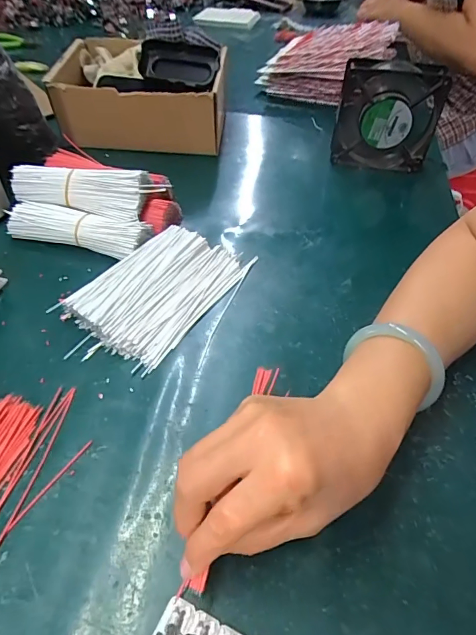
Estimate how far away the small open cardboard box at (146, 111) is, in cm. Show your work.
Endpoints: (45, 88), (225, 99)
Real size ≈ 25.0 cm
Size in pixels = √((225 - 45)² + (99 - 88)²) = 180 px
Focal length ≈ 420 px
Depth = focal length × real size / size in pixels = 420 × 25.0 / 180 = 58.3 cm
